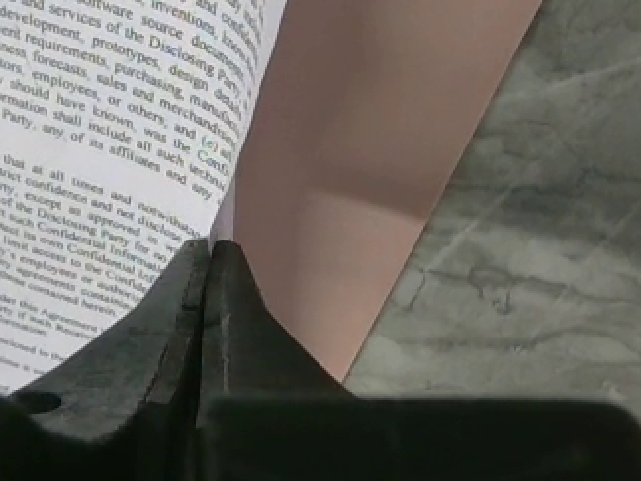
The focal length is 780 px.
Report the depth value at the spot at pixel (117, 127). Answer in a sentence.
Seen from the camera, the spot at pixel (117, 127) lies at a depth of 17 cm.
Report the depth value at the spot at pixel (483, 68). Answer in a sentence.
Seen from the camera, the spot at pixel (483, 68) lies at a depth of 15 cm.
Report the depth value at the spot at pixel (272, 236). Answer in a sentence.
Seen from the camera, the spot at pixel (272, 236) lies at a depth of 18 cm.
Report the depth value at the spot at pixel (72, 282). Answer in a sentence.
Seen from the camera, the spot at pixel (72, 282) lies at a depth of 20 cm.
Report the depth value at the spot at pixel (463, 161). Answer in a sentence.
Seen from the camera, the spot at pixel (463, 161) lies at a depth of 16 cm.
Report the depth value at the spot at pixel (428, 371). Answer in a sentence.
Seen from the camera, the spot at pixel (428, 371) lies at a depth of 19 cm.
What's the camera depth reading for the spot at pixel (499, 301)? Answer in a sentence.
The distance between the lens and the spot at pixel (499, 301) is 18 cm.
